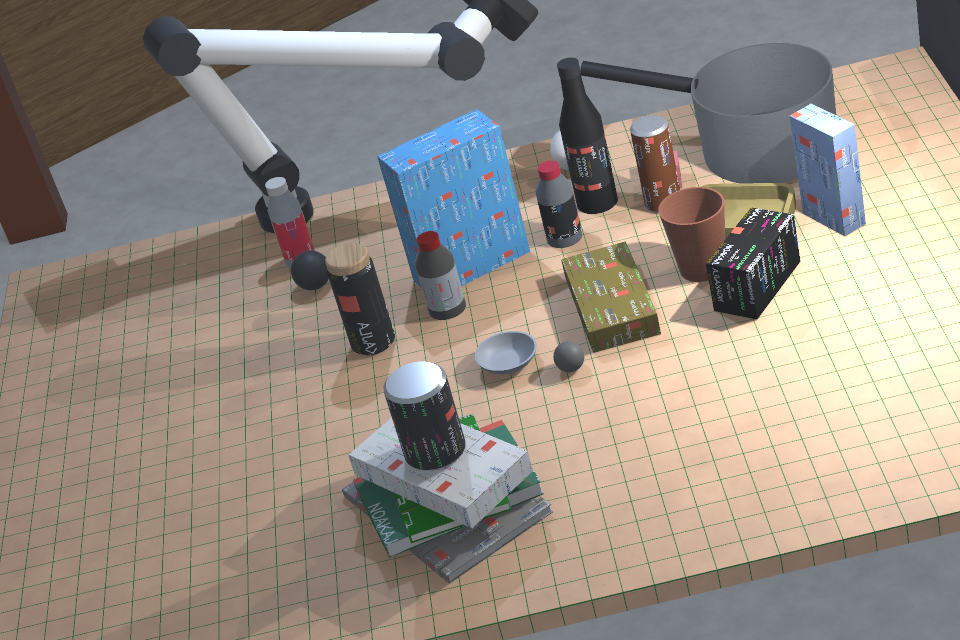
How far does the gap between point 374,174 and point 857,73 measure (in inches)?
74.23

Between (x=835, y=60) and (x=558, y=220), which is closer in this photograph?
(x=558, y=220)

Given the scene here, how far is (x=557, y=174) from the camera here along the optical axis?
100.49 inches

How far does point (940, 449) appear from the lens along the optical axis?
2.120 meters

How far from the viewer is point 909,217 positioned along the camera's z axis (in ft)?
8.162

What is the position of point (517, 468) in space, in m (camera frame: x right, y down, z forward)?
(0.043, 0.171, 2.147)

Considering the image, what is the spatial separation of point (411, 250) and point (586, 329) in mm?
301

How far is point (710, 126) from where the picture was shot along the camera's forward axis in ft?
8.571

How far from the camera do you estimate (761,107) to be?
9.076ft

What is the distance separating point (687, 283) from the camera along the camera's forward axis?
247.7 cm

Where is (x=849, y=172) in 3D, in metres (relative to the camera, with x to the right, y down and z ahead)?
(0.484, -0.193, 2.437)

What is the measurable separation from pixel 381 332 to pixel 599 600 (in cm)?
58.4

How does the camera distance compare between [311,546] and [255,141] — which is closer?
[311,546]

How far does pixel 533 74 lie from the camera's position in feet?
15.517

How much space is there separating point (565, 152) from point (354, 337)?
41.1 centimetres

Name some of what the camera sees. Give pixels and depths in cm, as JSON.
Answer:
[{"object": "cup", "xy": [694, 228], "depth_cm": 240.8}, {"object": "bottle", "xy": [438, 278], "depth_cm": 248.9}]

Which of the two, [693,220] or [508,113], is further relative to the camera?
[508,113]

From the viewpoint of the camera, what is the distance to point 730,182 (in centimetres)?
264.7
